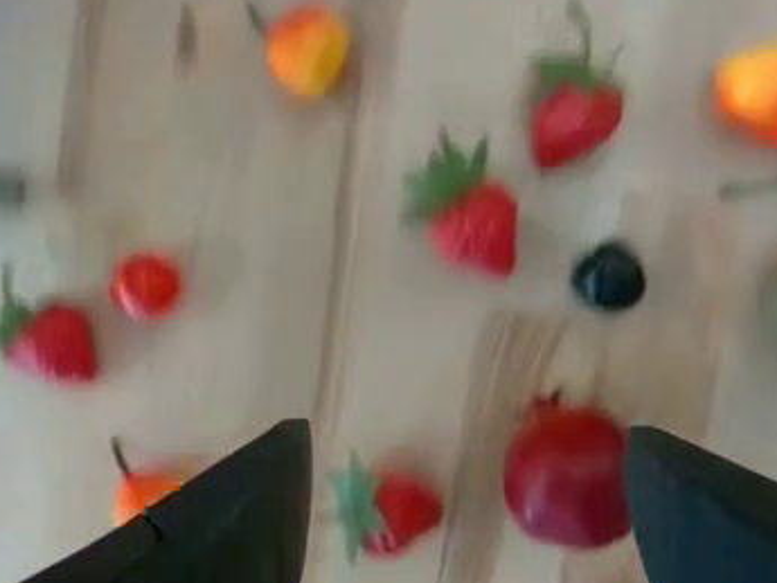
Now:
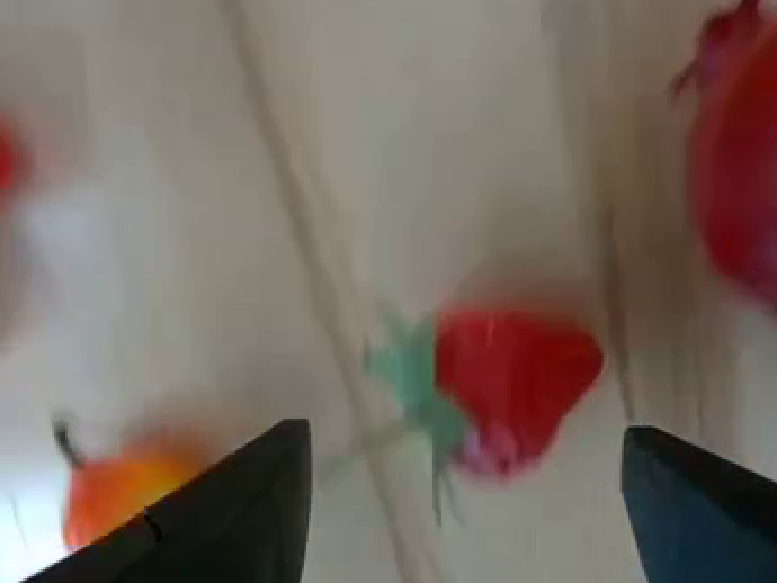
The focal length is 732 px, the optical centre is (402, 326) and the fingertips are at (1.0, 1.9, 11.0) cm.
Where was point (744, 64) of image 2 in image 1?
[538, 430]
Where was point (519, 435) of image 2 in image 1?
[399, 539]
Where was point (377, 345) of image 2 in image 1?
[339, 467]
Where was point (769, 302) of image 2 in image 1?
[520, 523]
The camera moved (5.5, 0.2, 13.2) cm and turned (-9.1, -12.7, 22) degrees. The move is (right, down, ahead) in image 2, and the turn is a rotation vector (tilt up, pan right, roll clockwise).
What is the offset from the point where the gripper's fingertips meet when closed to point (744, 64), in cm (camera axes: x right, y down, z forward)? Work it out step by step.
In image 1: (538, 430)
Lens distortion: small
With the camera's turn undone = (538, 430) rotated by (9.1, 12.7, -22) degrees = (721, 224)
Disparity in y = 224 - 64 = 160 px
Pixels from centre = 224 - 326 = -102 px
Depth = (focal length * move down - pixels from centre * move ahead) / disparity = (732 * 0.2 - (-102) * 13.2) / 160 = (146.4 - (-1346.4)) / 160 = 1492.8 / 160 = 9.3 cm
Right of the camera = (x - centre x) * depth / focal length = (744 - 402) * 9.3 / 732 = 4.3 cm
Down from the camera = (y - centre y) * depth / focal length = (64 - 326) * 9.3 / 732 = -3.3 cm
From the fingertips = (right, down, depth) - fingertips = (4.3, -3.3, 9.3) - (1.0, 1.9, 11.0) = (3.3, -5.2, -1.7) cm
Between the fingers? no
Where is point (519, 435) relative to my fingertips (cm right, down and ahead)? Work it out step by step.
In image 1: (399, 539)
Lens distortion: small
With the camera's turn undone = (399, 539) rotated by (9.1, 12.7, -22) degrees = (617, 380)
Disparity in x = 617 - 519 = 98 px
Pixels from centre = 617 - 402 = 215 px
Depth = (focal length * move right - pixels from centre * move ahead) / disparity = (732 * 5.5 - 215 * 13.2) / 98 = (4026 - 2838) / 98 = 1188 / 98 = 12.1 cm
Right of the camera = (x - centre x) * depth / focal length = (519 - 402) * 12.1 / 732 = 1.9 cm
Down from the camera = (y - centre y) * depth / focal length = (435 - 326) * 12.1 / 732 = 1.8 cm
From the fingertips = (right, down, depth) - fingertips = (1.9, 1.8, 12.1) - (1.0, 1.9, 11.0) = (0.9, -0.1, 1.1) cm
Between the fingers? maybe
